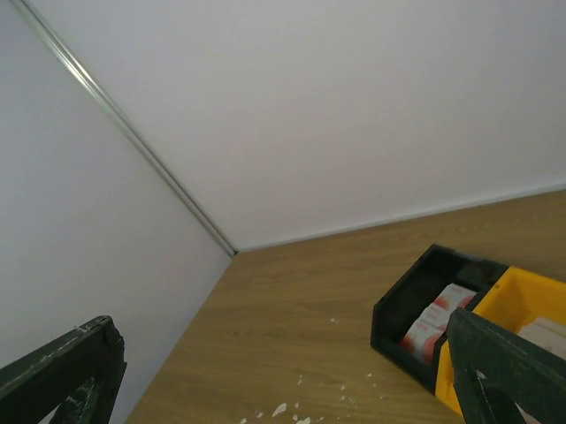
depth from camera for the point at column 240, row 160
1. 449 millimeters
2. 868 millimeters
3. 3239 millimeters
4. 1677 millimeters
2
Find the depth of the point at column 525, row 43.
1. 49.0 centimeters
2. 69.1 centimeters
1
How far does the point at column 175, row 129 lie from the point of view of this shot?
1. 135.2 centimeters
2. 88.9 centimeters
2
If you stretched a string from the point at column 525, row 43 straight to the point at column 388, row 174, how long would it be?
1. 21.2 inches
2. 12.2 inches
2
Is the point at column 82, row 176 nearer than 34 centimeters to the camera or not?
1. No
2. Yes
1
